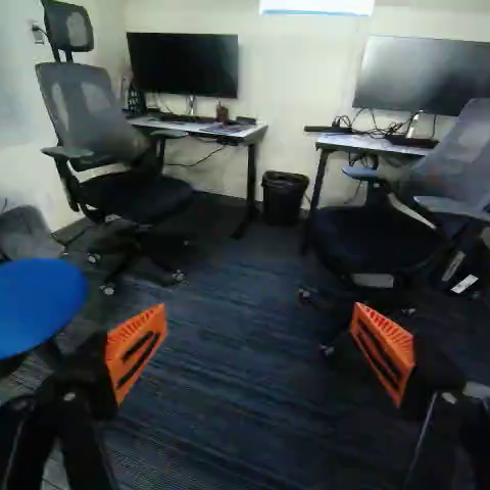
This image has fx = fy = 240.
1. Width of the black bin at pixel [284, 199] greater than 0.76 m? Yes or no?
No.
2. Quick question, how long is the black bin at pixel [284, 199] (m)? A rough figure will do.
0.5 m.
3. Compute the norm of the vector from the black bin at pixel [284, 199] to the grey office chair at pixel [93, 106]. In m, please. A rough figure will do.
1.4 m.
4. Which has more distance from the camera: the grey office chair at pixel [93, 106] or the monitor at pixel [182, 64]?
The monitor.
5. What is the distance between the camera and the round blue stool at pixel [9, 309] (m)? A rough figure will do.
0.6 m.
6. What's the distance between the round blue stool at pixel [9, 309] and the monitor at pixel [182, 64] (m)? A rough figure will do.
1.9 m.
